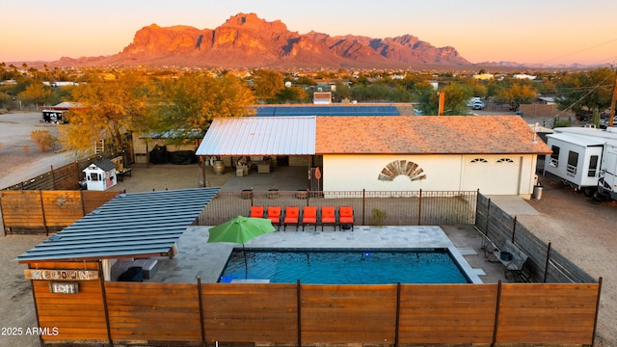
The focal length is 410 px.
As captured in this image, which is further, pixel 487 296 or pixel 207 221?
pixel 207 221

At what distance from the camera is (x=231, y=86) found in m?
29.5

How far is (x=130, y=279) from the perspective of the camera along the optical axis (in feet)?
39.7

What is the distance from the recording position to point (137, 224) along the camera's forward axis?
11.3 m

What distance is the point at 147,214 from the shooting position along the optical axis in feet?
39.7

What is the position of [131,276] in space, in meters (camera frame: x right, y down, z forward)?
(-5.20, 3.02, 12.20)

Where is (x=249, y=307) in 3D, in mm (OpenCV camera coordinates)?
(-1323, 3000, 9250)

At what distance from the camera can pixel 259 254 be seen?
51.1ft

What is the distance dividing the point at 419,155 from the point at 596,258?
29.9 ft

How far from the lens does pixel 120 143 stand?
94.9 ft

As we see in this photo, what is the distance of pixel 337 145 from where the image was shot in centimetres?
2209

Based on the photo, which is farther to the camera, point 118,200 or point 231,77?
point 231,77

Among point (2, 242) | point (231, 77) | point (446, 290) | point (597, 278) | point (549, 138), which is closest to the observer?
point (446, 290)

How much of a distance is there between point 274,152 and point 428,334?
14.2m

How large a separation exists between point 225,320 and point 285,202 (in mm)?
12103

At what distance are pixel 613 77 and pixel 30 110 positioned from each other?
88.7 m

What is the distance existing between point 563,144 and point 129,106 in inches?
1079

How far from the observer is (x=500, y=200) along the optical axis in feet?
70.1

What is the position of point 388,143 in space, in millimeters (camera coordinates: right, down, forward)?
(4232, -1616, 22062)

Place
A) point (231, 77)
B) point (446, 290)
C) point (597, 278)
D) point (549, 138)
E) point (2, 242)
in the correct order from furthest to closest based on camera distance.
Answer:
point (231, 77) → point (549, 138) → point (2, 242) → point (597, 278) → point (446, 290)

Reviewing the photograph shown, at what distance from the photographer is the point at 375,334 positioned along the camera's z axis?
30.6ft

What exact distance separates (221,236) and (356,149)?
415 inches

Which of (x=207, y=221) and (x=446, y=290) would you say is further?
(x=207, y=221)
